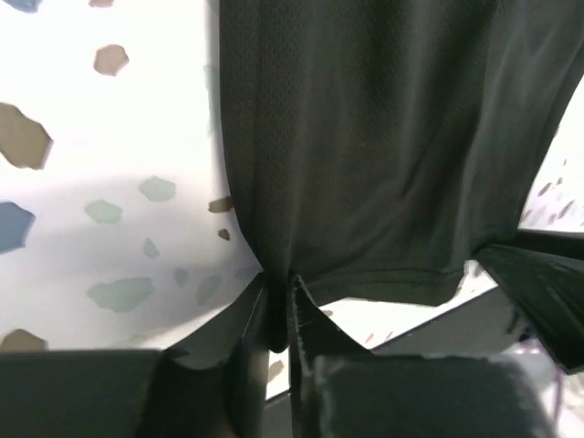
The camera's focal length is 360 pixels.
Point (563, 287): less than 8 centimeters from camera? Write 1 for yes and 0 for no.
0
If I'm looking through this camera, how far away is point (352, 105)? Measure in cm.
13.0 centimeters
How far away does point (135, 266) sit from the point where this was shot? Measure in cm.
11.6 centimeters
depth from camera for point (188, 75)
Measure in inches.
3.8 inches
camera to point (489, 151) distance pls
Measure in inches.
7.5 inches
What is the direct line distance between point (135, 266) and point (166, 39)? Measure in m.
0.070 meters
